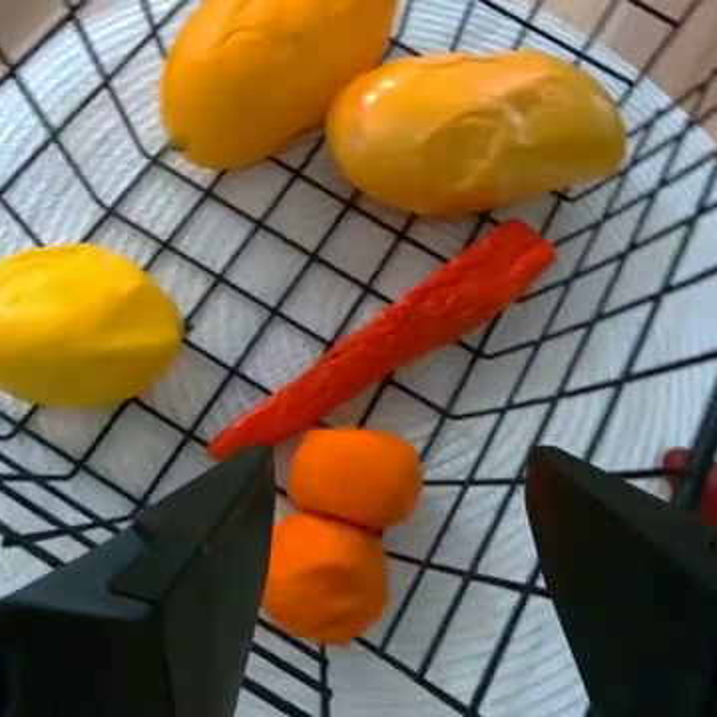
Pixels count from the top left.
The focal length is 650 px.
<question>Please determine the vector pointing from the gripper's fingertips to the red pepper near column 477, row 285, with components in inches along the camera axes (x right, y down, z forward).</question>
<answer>(1.3, -1.8, 4.7)</answer>
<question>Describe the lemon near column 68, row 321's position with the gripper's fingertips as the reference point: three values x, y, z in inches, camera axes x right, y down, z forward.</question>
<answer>(-3.8, -1.3, 3.4)</answer>
